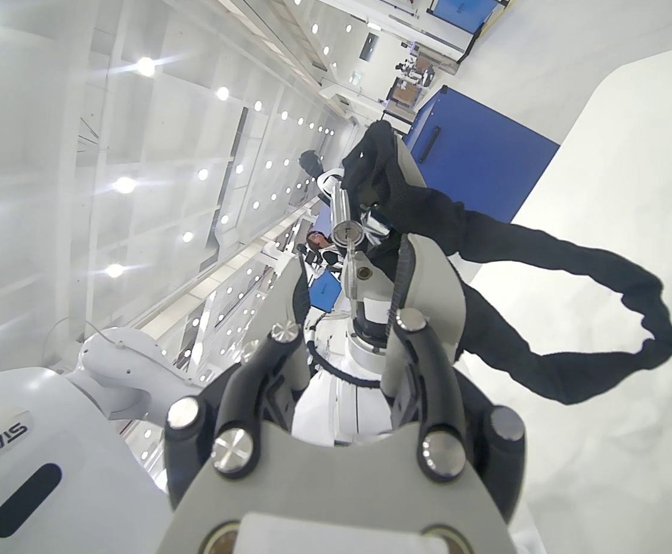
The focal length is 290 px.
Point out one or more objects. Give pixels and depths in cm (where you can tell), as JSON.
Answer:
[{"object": "keyhole", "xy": [347, 232]}, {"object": "key", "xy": [356, 269], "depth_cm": 19.5}]

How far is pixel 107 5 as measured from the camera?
7.174ft

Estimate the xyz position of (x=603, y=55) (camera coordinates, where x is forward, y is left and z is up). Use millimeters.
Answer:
(1449, -1545, 1269)

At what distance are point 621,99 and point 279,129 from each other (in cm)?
618.7

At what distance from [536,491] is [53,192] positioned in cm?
396.8

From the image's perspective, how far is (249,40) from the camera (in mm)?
3996

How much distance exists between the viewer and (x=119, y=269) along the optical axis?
3.827 metres

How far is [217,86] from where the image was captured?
3886 millimetres

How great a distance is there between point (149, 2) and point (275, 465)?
4.177 meters

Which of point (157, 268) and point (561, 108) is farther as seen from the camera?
point (157, 268)

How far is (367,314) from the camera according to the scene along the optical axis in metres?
0.214

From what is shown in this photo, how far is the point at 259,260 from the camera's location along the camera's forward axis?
6184 millimetres

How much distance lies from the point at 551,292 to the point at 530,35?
354.4 cm

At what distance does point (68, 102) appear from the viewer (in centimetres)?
235.0

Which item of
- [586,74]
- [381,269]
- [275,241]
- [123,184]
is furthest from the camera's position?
[275,241]

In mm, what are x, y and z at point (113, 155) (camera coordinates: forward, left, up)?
(3021, 2500, 1368)

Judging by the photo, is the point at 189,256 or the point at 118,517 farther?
the point at 189,256

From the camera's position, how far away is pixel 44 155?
2.390 metres
